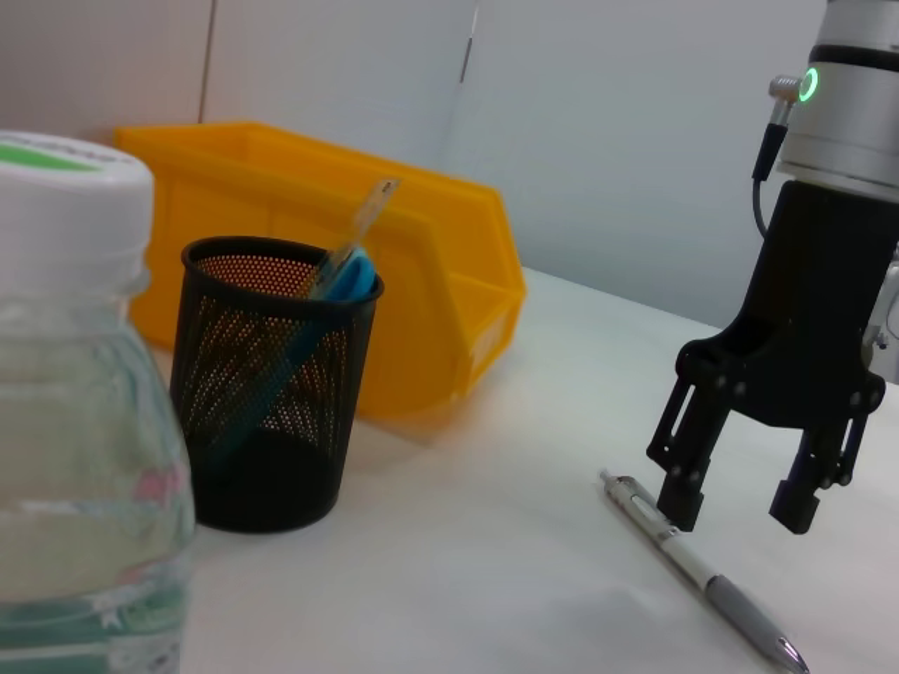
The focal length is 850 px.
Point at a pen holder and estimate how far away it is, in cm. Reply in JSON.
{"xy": [247, 326], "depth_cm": 32.1}
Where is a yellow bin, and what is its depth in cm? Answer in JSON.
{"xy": [229, 179], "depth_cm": 45.2}
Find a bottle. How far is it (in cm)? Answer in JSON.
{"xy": [94, 478], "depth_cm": 13.7}
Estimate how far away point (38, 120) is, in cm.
44.0
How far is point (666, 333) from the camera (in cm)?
76.8
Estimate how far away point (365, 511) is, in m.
0.39
